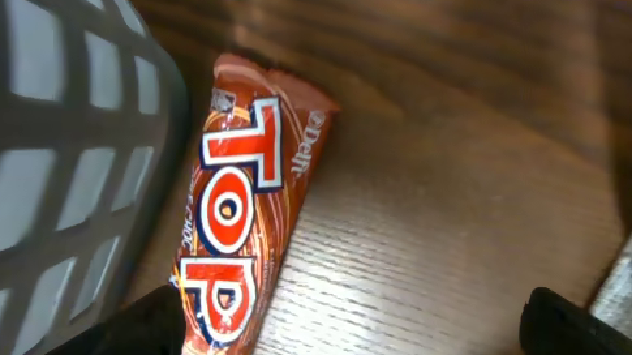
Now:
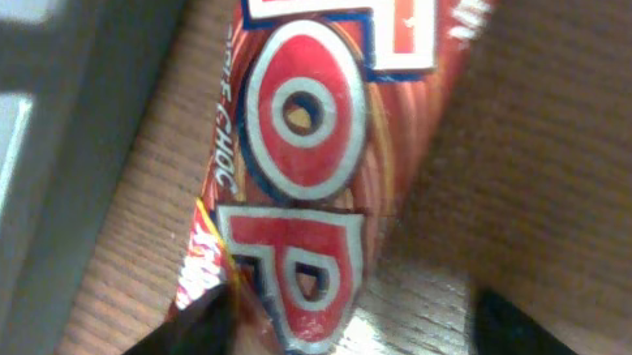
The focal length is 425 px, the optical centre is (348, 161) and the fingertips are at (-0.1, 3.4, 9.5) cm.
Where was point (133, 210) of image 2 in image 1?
[145, 277]
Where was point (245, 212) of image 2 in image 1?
[195, 261]
